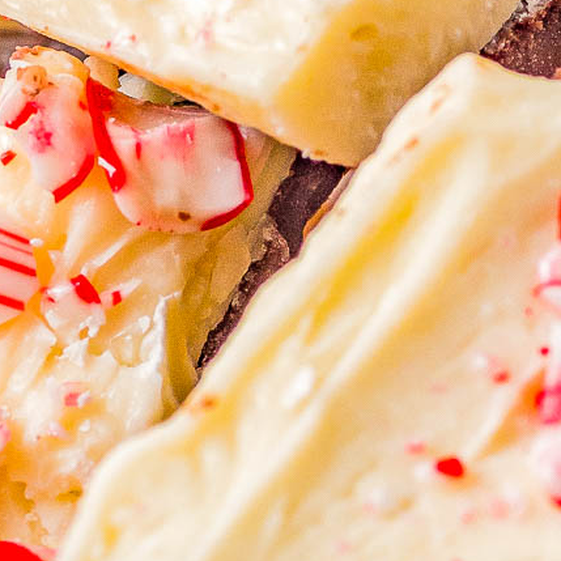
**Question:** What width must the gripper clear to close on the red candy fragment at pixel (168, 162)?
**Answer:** about 0.8 centimetres

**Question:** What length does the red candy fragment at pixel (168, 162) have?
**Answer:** about 1.1 centimetres

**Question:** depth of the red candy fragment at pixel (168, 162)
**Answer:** about 18.2 centimetres

